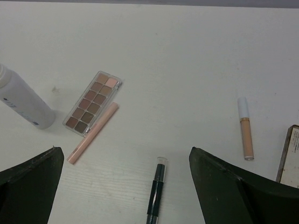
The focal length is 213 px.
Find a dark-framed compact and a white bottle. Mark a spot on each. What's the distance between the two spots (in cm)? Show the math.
Dark-framed compact: at (290, 163), depth ≈ 29.9 cm
White bottle: at (17, 97), depth ≈ 30.0 cm
Offset across the image ≈ 40.1 cm
Depth offset = 30.0 - 29.9 = 0.1 cm
Total distance = √(offset across the image² + depth offset²) = √(40.1² + 0.1²) = 40.1 cm
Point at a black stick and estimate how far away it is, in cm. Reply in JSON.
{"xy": [155, 201], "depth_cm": 30.3}
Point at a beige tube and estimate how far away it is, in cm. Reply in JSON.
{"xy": [245, 129], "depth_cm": 32.8}
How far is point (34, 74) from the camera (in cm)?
44.8
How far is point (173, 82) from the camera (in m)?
0.39
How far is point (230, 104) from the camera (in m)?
0.36
